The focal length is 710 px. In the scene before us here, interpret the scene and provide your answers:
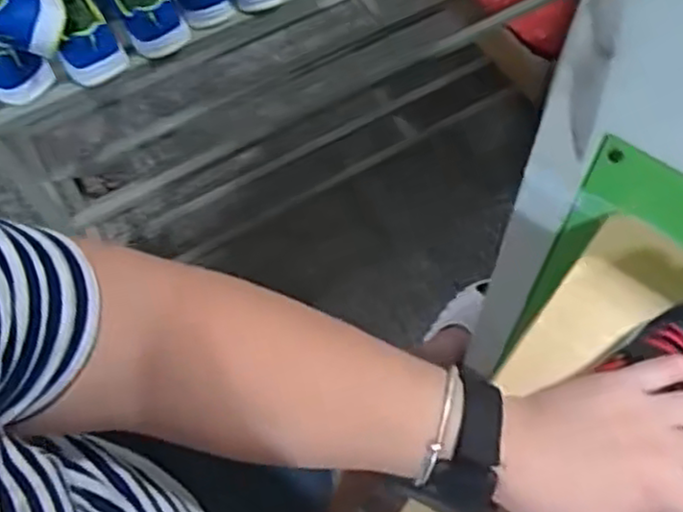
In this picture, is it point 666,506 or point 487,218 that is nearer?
point 666,506

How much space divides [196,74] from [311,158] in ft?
1.124

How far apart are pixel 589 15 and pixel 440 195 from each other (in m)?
0.894

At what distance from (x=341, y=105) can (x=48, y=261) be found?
1038mm

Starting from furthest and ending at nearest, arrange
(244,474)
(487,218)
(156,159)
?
1. (156,159)
2. (487,218)
3. (244,474)

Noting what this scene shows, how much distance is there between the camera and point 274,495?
22.21 inches

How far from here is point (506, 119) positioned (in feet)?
4.609

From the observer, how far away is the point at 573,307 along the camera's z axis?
52.1 cm

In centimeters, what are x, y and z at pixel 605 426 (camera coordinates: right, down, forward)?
(14.5, 9.4, 38.7)

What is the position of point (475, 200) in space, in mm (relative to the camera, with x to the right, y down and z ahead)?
(251, -104, 1300)

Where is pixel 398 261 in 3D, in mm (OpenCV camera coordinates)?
(114, 10, 1410)

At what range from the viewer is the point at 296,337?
0.394 metres

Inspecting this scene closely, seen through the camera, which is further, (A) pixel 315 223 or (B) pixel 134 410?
(A) pixel 315 223

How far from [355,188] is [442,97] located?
0.254 metres

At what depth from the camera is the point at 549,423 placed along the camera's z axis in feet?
1.288

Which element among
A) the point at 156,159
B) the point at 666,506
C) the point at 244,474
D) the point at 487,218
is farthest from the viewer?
the point at 156,159

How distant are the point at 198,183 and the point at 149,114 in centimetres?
26.1

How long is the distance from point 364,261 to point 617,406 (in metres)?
1.046

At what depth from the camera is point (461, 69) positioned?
4.518 feet

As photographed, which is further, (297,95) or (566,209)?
(297,95)

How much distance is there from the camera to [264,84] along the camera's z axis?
146.8cm

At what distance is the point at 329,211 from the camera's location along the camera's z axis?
4.537 ft

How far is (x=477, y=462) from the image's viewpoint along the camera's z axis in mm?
375
